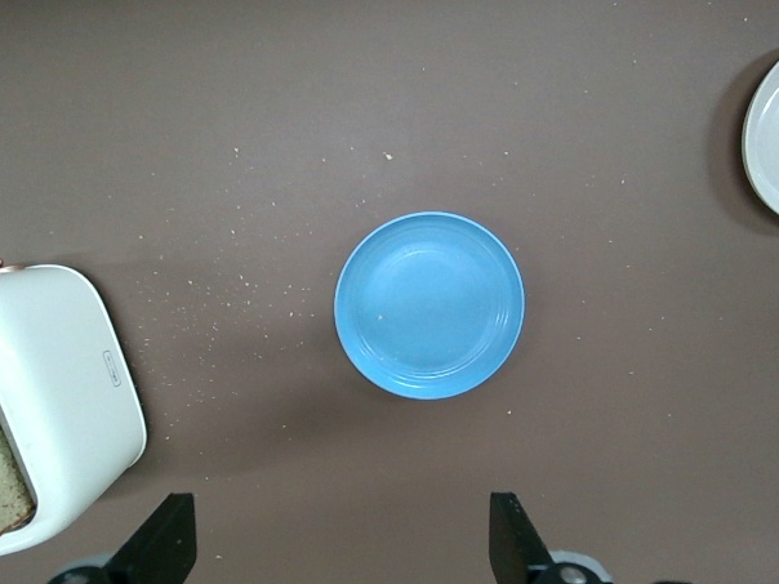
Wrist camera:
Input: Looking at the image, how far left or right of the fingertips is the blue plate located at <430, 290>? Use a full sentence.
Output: In the left-right direction, the blue plate located at <430, 290> is displaced from the claw by 6.7 cm right.
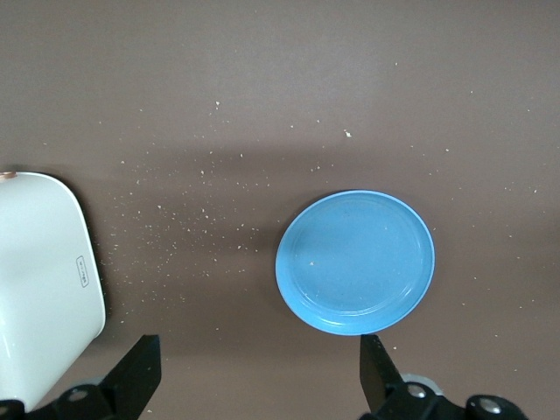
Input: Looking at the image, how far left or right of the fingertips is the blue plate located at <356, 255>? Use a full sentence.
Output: In the left-right direction, the blue plate located at <356, 255> is displaced from the claw by 10.4 cm right.
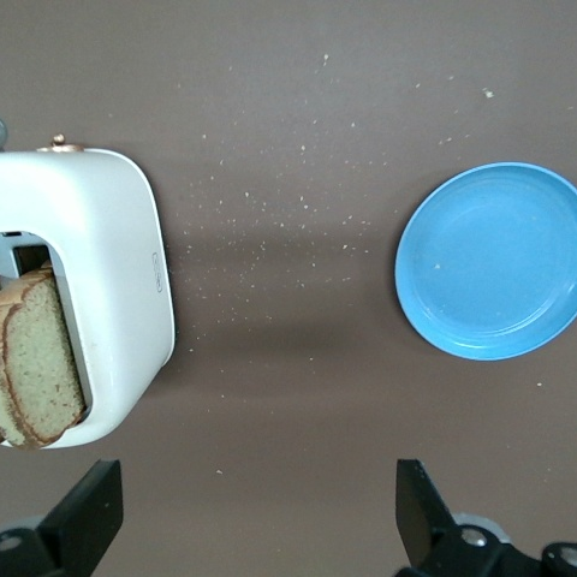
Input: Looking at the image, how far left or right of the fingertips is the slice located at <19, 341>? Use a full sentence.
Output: In the left-right direction, the slice located at <19, 341> is displaced from the claw by 15.4 cm left.
